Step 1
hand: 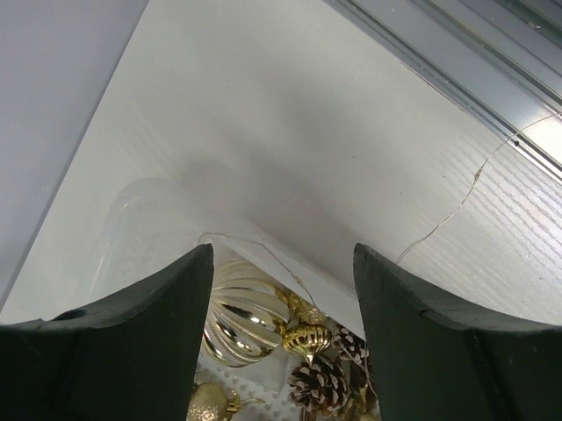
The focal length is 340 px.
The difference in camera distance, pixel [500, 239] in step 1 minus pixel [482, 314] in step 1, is 15 cm.
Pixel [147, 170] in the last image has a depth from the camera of 33 cm.
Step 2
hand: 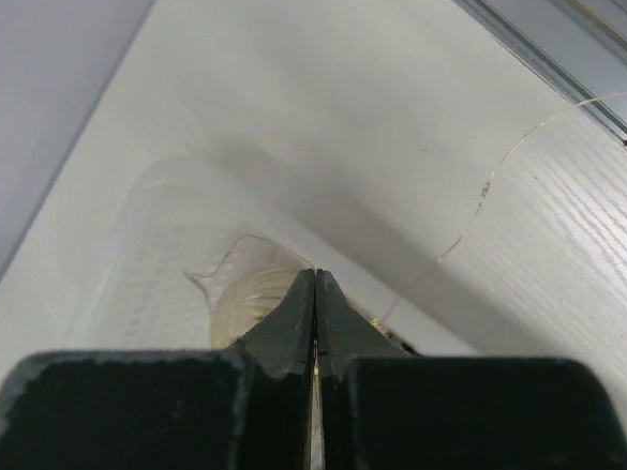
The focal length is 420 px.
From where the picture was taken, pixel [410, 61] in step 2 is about 25 cm away.
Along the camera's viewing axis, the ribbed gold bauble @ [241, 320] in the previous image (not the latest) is 23 cm out.
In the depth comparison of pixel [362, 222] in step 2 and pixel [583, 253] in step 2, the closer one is pixel [583, 253] in step 2.
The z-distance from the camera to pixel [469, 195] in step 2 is 25 cm.
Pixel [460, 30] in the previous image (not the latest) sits 23 cm from the camera.
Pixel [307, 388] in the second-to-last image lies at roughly 25 cm from the camera.
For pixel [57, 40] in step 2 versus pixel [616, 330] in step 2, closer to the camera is pixel [616, 330] in step 2.
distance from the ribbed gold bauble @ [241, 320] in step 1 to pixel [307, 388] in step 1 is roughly 8 cm
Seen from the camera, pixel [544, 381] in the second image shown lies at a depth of 3 cm.
